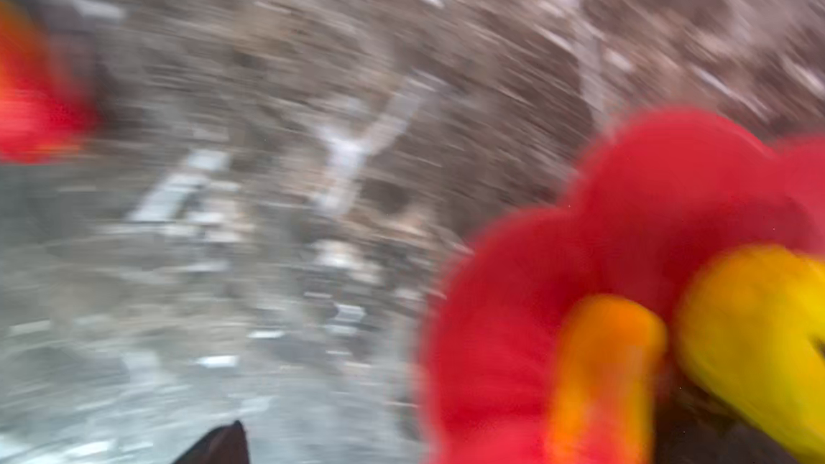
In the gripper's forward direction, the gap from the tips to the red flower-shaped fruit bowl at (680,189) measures 118 millimetres.
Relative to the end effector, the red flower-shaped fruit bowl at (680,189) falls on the right.
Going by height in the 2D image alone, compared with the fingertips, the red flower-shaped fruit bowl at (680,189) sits higher.
